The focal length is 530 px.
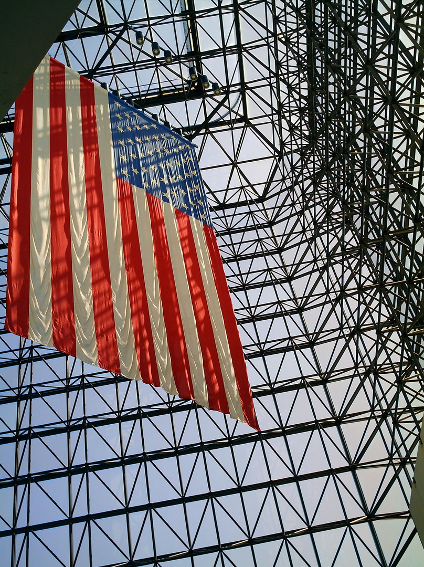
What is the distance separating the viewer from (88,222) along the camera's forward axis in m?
12.0

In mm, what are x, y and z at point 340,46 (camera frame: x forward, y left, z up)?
(15078, -3639, 6692)

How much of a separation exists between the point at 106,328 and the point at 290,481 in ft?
41.0

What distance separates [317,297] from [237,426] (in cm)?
637

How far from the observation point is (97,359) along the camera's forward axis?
10.3m

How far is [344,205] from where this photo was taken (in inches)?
655

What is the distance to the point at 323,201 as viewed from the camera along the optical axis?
66.1ft

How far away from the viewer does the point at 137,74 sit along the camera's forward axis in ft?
74.4

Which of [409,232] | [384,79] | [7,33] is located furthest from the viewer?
[384,79]

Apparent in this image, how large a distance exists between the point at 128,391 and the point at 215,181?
35.5ft

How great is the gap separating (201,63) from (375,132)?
11.3m

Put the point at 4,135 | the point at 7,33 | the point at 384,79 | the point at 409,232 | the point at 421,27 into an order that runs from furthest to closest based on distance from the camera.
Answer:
the point at 4,135, the point at 384,79, the point at 409,232, the point at 421,27, the point at 7,33

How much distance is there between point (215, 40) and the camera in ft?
72.7

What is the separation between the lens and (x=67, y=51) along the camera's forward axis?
70.6ft

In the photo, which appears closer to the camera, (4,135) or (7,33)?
(7,33)

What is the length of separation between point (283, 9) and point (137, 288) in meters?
13.0

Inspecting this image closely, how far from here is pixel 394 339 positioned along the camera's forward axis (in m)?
19.5

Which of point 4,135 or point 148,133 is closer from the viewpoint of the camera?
point 148,133

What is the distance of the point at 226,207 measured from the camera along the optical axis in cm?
2652

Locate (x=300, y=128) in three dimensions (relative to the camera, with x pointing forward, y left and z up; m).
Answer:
(20.62, -3.42, 5.99)

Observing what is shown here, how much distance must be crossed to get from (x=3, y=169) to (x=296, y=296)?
14534mm

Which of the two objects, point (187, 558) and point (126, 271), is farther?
point (187, 558)

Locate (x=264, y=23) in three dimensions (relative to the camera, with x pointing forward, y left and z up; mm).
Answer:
(21562, -2109, 10502)
